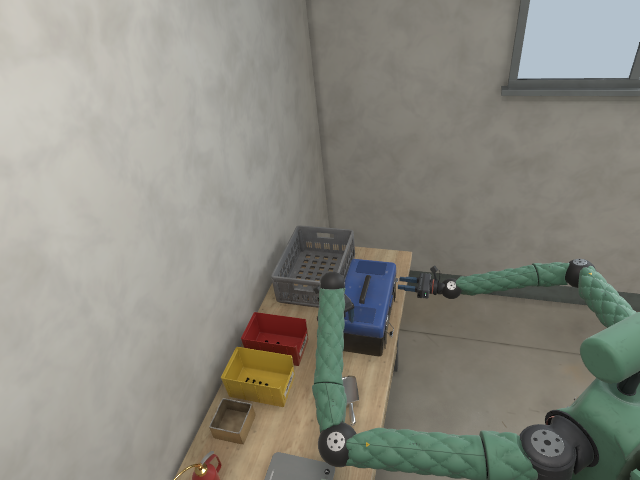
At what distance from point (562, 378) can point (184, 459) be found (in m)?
2.21

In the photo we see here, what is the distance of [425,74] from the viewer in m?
2.50

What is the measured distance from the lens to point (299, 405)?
5.680 feet

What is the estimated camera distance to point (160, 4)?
128.8 centimetres

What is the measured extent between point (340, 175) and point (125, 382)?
2.05 m

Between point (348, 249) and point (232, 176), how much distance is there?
687 millimetres

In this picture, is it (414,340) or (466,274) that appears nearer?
(414,340)

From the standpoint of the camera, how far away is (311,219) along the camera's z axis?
2886 mm

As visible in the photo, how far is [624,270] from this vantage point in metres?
2.92

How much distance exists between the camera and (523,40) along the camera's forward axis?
88.64 inches

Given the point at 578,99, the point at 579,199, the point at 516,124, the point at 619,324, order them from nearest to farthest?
the point at 619,324 < the point at 578,99 < the point at 516,124 < the point at 579,199

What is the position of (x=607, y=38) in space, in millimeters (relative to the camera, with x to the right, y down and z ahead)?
(1354, -949, 2175)

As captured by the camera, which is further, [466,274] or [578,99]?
[466,274]

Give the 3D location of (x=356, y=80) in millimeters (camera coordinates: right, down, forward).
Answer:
(207, -906, 2624)

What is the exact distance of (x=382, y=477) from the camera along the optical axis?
2.37 meters

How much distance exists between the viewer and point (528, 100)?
2.45 meters

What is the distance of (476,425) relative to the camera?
254.5 centimetres

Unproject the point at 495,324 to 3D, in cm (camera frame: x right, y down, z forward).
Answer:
(117.6, 56.6, 309.3)

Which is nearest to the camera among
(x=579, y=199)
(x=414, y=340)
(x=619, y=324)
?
(x=619, y=324)

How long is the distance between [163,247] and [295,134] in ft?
4.13

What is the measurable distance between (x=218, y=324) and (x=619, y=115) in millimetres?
2241

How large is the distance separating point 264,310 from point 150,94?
3.775 ft

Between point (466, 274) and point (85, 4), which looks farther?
point (466, 274)
